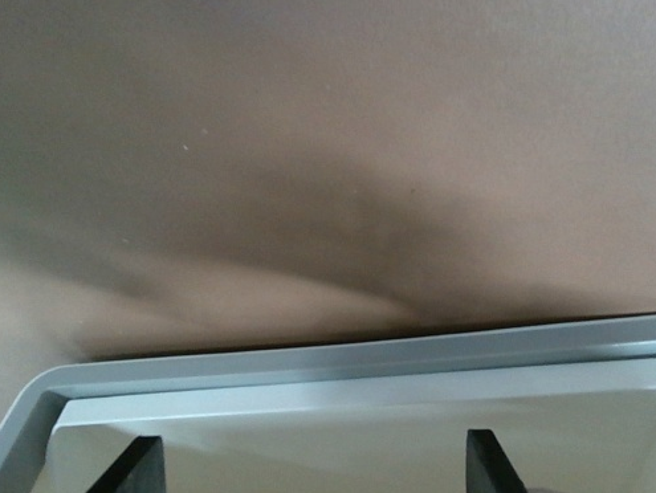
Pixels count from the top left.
Pixel [186, 418] sits deeper in the scene than pixel [639, 210], by 52mm.
Measured point to point, pixel [202, 211] and pixel [135, 244] are 32mm apart.
Seen from the camera, pixel [547, 65] lies at a depth of 124mm.
The z-distance from the camera to pixel [202, 211] is 169mm.
Measured from the camera, pixel [354, 117] is 140mm away.
Pixel [135, 244] has a depth from the camera of 183mm.
